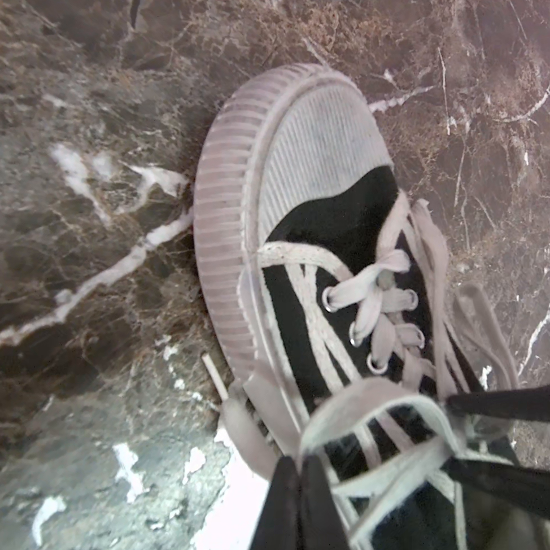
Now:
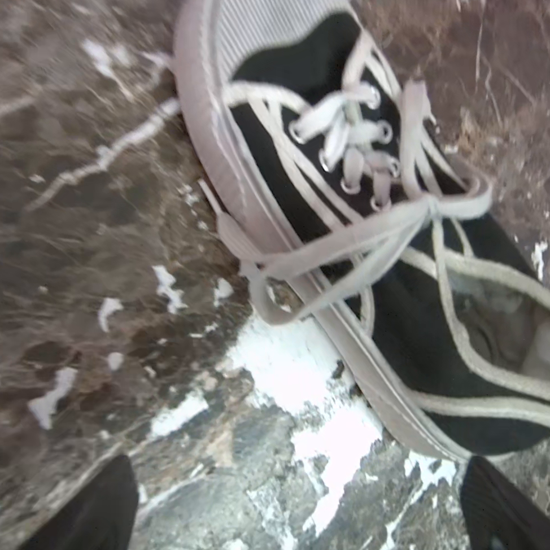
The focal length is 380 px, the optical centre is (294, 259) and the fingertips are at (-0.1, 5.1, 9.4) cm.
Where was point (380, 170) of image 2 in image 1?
[411, 349]
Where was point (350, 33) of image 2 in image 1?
[389, 191]
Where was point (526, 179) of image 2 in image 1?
[482, 304]
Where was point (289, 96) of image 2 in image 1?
[326, 257]
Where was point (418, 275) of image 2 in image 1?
[436, 497]
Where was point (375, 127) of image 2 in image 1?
[404, 294]
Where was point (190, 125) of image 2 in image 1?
[204, 277]
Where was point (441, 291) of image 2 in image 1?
[456, 519]
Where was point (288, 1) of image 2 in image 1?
[339, 152]
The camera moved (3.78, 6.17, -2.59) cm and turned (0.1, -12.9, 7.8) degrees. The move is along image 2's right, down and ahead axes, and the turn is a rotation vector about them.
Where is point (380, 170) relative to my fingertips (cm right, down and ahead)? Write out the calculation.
Same point in image 1: (411, 349)
Lens distortion: small
Without the rotation = (411, 349) rotated by (-0.1, 12.9, -7.8) degrees = (526, 335)
Parallax in y = 335 - 170 = 165 px
Pixels from centre = 335 - 259 = 76 px
Depth = (focal length · move down - pixels from centre · move ahead) / parallax = (380 · 6.17 - 76 · (-2.59)) / 165 = (2344.6 - (-196.84)) / 165 = 2541.44 / 165 = 15.4 cm
Right of the camera ≈ 3.5 cm
Down from the camera ≈ -3.4 cm
Offset = (right, down, depth) - fingertips = (3.5, -3.4, 15.4) - (-0.1, 5.1, 9.4) = (3.6, -8.5, 6.0) cm
Between the fingers? no
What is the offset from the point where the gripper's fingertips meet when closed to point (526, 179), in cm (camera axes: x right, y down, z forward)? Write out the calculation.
Same point in image 1: (482, 304)
Lens distortion: small, but non-square pixels can throw off triangulation
Depth by eye ≈ 27.1 cm
Right of the camera ≈ 16.6 cm
Down from the camera ≈ -5.4 cm
Offset = (right, down, depth) - fingertips = (16.6, -5.4, 27.1) - (-0.1, 5.1, 9.4) = (16.7, -10.5, 17.7) cm
Between the fingers? no
